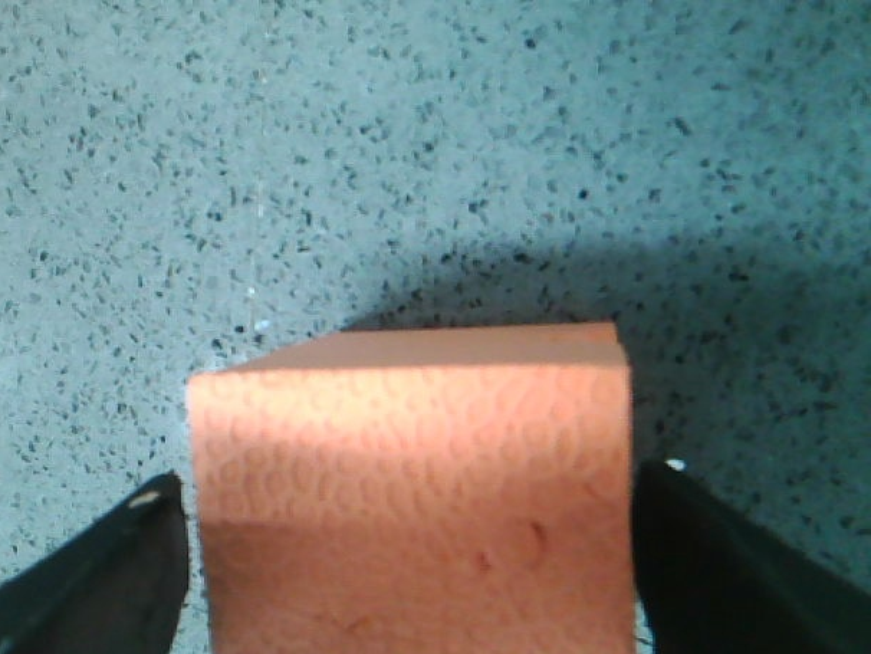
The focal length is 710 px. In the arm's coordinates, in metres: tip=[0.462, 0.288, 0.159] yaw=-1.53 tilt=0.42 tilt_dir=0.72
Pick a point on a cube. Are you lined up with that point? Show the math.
Cube: pixel (413, 502)
Where the gripper would land: (424, 522)
Gap right in the picture ~ 0.006 m
Gap up in the picture ~ 0.011 m
Picture right, in the arm's axes = (cos(yaw), sin(yaw)) = (cos(-1.53), sin(-1.53)) = (0.041, -0.999)
Picture up, in the arm's axes = (-sin(yaw), cos(yaw)) = (0.999, 0.041)
Move = gap right * picture right + gap up * picture up = 0.006 * (0.041, -0.999) + 0.011 * (0.999, 0.041) = (0.011, -0.006) m
Target = tip + move = (0.462, 0.288) + (0.011, -0.006) = (0.473, 0.282) m
Distance to move = sqrt(0.011**2 + (-0.006)**2) = 0.013 m
Lined up (within 0.02 m)? 0.013 < 0.02, so yes
